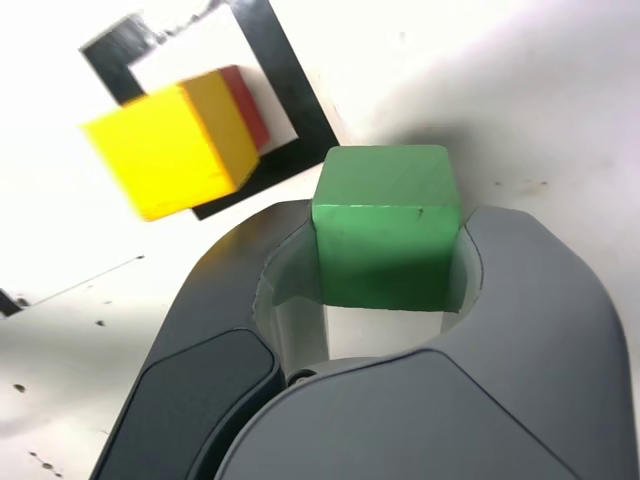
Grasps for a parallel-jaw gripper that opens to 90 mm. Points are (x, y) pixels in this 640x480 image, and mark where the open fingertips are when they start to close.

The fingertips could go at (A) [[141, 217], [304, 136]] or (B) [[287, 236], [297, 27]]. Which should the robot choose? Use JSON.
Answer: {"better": "A", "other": "slips"}

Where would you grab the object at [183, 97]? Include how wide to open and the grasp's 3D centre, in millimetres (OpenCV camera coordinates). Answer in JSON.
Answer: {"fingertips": [[175, 21], [197, 229]], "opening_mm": 84, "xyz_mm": [-53, -42, 159]}

